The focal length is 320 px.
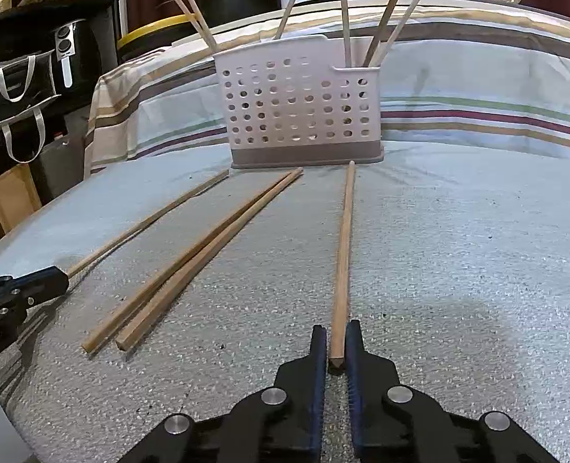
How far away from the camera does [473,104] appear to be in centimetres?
40.4

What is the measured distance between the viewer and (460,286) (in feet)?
0.467

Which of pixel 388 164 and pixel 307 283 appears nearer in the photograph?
pixel 307 283

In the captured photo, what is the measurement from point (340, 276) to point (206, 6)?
2.791 ft

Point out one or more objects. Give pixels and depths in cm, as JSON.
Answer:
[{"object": "pale perforated utensil holder", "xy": [300, 107], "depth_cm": 32.6}]

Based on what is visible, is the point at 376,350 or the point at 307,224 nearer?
the point at 376,350

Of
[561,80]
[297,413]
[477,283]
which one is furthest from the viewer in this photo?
[561,80]

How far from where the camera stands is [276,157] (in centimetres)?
36.5

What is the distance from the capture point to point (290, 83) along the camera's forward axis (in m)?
0.314

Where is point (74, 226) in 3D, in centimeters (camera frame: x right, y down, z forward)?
(-26.7, -1.2, 33.0)

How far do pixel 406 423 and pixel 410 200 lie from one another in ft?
0.659

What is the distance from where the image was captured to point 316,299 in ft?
0.515

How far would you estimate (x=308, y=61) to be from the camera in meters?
0.297

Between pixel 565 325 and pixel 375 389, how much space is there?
4.36 inches

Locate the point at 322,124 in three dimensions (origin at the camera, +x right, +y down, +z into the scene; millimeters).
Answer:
(38, -118, 330)

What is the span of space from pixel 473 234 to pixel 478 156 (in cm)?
19.6

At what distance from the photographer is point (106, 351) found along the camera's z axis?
146 mm

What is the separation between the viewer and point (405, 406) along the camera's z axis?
6.5 cm
